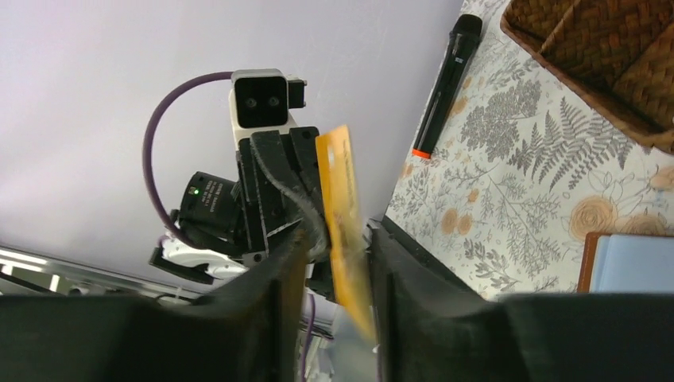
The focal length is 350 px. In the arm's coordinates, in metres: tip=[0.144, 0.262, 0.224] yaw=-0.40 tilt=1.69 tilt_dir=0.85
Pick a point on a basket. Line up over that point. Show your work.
Basket: at (605, 51)
Where the gripper would land: (340, 237)
Offset right in the picture: about 0.123 m
Offset up in the picture: about 0.181 m
Picture right, in the arm's axes = (cos(yaw), sin(yaw)) = (cos(-0.40), sin(-0.40)) = (0.921, -0.389)
Picture up, in the arm's axes = (-sin(yaw), cos(yaw)) = (0.389, 0.921)
Move = offset right * picture right + offset up * picture up = 0.123 * (0.921, -0.389) + 0.181 * (0.389, 0.921) = (0.184, 0.119) m
Goal = tip + move = (0.144, 0.262) + (0.184, 0.119) = (0.328, 0.381) m
Distance to move = sqrt(0.184^2 + 0.119^2) = 0.219 m
Lined up before moving (within 0.02 m)? 0.219 >= 0.02, so no
